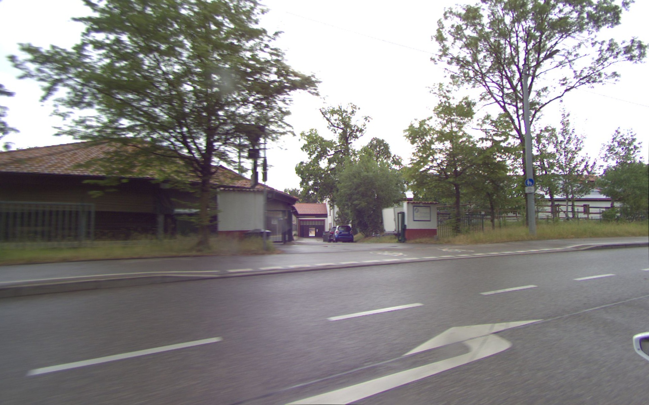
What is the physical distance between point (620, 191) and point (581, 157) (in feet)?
19.0

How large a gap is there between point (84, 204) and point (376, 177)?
59.5ft

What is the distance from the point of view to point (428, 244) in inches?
502

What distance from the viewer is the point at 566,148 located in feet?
86.9

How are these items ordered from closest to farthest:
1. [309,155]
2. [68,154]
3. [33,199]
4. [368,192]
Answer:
[33,199]
[68,154]
[368,192]
[309,155]

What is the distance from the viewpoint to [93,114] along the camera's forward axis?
424 inches

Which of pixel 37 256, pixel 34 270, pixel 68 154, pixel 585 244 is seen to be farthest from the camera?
pixel 68 154

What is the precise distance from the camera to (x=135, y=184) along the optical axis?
13.5 m

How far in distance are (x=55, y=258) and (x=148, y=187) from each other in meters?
6.37

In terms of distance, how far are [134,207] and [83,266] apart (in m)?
7.51

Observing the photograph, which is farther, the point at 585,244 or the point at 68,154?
the point at 68,154

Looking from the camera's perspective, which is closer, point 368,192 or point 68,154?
point 68,154

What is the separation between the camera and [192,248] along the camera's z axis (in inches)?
381

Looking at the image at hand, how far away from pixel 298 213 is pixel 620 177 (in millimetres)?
46065

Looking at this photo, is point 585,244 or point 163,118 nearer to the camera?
point 163,118

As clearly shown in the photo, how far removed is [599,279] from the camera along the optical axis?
6.78m

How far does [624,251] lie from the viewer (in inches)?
437

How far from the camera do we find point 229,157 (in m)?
12.2

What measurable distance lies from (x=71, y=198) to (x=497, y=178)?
71.6 ft

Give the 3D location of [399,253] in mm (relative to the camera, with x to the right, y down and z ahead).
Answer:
(2161, 1389, 9893)

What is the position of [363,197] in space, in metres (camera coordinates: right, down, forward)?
(2.79, -0.56, 25.22)

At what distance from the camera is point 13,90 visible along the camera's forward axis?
25.4 ft

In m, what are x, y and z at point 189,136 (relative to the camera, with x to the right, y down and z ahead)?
(-4.22, -2.01, 10.21)
